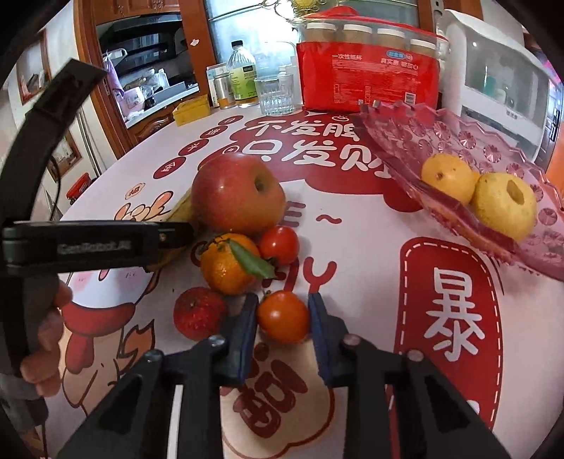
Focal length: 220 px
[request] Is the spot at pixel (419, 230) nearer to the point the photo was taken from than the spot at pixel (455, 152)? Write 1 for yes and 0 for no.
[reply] 1
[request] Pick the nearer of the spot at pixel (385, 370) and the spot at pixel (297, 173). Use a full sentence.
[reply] Depth-wise, of the spot at pixel (385, 370) and the spot at pixel (297, 173), the nearer is the spot at pixel (385, 370).
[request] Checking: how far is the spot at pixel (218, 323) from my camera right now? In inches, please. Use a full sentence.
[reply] The z-distance from the camera to the spot at pixel (218, 323) is 4.3 inches.
